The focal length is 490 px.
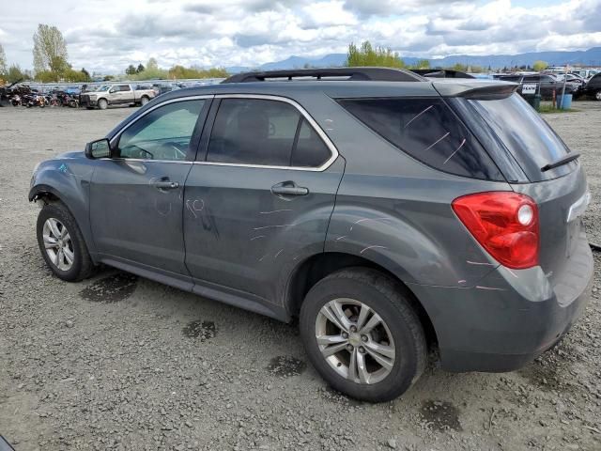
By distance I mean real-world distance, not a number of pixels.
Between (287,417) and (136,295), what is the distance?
208cm

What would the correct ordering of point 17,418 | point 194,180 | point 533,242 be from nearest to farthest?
1. point 533,242
2. point 17,418
3. point 194,180

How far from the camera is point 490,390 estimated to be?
293 cm

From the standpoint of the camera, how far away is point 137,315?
3.89 metres

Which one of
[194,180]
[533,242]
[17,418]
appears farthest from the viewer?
[194,180]

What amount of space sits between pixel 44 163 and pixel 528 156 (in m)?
4.07

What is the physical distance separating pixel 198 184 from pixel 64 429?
161cm

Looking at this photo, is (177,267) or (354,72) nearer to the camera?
(354,72)

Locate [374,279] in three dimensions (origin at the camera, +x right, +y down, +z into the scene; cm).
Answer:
(39, 29, 262)

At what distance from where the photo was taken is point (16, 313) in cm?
395

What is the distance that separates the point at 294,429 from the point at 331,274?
858mm

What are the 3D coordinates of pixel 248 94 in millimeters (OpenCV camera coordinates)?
(-340, -855, 3195)

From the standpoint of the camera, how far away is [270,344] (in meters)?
3.47

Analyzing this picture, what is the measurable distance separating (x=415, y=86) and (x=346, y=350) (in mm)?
1534

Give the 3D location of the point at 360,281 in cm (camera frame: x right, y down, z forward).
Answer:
(32, 30, 262)

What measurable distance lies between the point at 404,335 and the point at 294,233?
82 cm

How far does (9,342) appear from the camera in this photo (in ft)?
11.5

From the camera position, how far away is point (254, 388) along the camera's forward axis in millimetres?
2979

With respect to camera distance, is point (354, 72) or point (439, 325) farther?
point (354, 72)

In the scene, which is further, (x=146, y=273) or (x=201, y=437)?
(x=146, y=273)

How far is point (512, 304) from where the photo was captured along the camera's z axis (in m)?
2.29

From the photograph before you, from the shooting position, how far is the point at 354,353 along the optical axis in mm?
2777

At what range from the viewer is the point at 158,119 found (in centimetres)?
378
